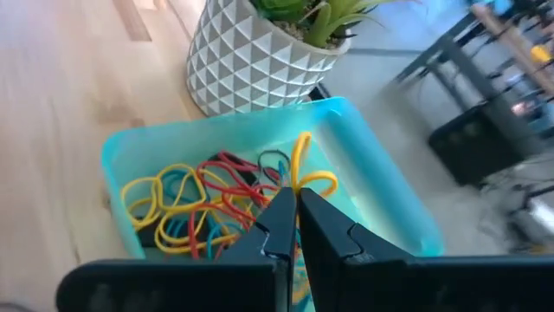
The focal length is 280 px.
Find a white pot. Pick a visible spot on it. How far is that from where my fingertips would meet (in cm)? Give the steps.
Where the fingertips would meet: pixel (303, 202), depth: about 10.9 cm
White pot: pixel (256, 70), depth: about 22.8 cm
Forward = object depth - fingertip depth = 22.8 - 10.9 = 11.9 cm
Right of the fingertips: about -2.6 cm
Down from the fingertips: about -8.6 cm
Total distance = sqrt(forward^2 + right^2 + down^2) = sqrt(11.9^2 + (-2.6)^2 + (-8.6)^2) = 14.9 cm
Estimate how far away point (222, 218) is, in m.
0.210
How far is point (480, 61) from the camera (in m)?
2.617
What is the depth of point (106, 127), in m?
0.232
